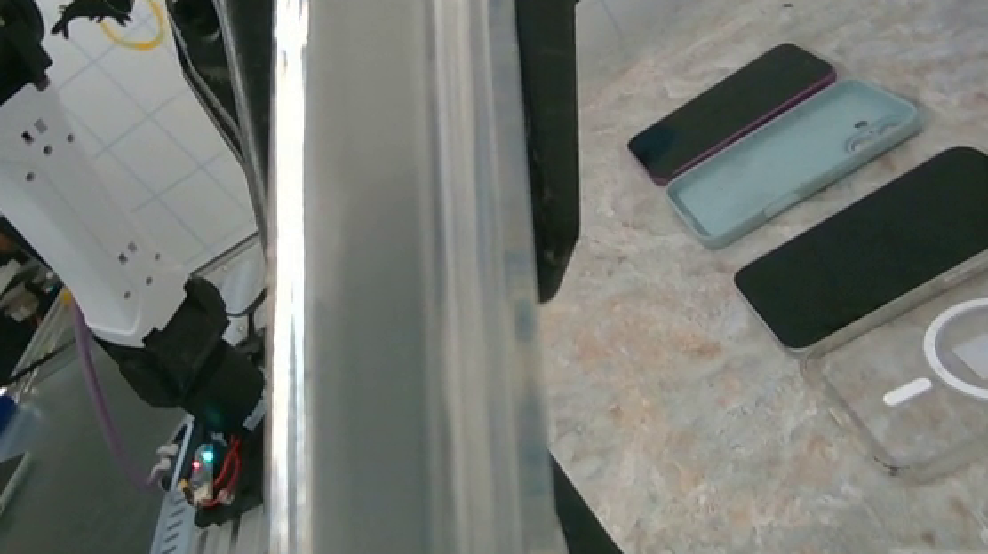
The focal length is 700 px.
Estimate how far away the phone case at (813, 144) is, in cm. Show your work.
Real size ≈ 15.4 cm
Opposite edges: (685, 222), (895, 96)
Apparent size = √((895 - 685)² + (222 - 96)²) = 245 px
Depth = focal length × real size / apparent size = 700 × 15.4 / 245 = 44.0 cm
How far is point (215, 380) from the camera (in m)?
0.55
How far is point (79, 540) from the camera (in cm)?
61.0
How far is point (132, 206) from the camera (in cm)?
84.5
